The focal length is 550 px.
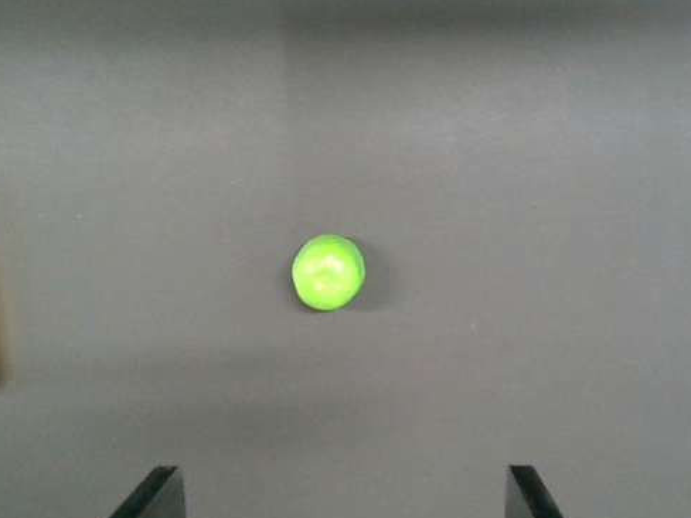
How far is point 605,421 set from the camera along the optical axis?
2.017 feet

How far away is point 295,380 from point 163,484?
19.80 inches

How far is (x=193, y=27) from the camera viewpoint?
594mm

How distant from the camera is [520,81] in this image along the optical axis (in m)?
0.58

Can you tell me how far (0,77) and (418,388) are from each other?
570 mm

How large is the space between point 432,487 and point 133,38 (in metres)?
0.60

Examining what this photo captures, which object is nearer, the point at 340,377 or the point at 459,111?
the point at 459,111

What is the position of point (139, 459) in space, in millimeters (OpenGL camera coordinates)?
(-248, -242, -655)

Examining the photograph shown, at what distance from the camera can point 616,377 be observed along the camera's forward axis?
608mm

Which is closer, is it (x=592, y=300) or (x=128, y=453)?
(x=592, y=300)

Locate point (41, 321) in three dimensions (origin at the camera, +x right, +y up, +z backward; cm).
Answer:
(-35.1, -7.4, -64.2)

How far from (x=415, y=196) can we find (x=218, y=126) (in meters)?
0.23

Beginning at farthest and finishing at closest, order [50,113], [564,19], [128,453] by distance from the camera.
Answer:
[128,453]
[50,113]
[564,19]

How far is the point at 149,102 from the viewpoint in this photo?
60.5 cm

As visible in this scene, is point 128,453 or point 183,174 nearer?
point 183,174

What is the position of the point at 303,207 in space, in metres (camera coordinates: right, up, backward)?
(-0.045, 0.056, -0.608)

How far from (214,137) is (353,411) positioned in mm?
344

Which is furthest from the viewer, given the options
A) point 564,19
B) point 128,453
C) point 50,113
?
point 128,453

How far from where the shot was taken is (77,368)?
2.118ft

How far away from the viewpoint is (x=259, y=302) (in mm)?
623

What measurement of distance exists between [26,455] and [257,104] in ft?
1.65

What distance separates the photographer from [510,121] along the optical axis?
0.58 meters

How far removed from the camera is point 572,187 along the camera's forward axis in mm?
588
